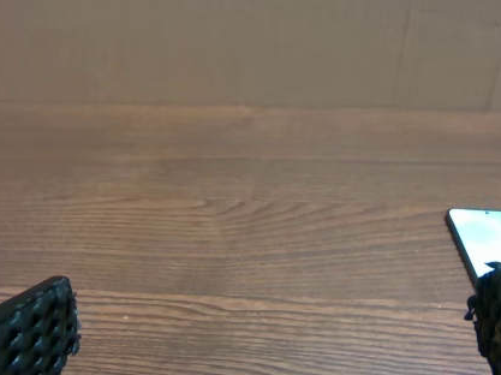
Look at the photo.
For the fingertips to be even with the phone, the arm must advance 20.9 centimeters.
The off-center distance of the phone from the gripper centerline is 20.7 centimeters right.
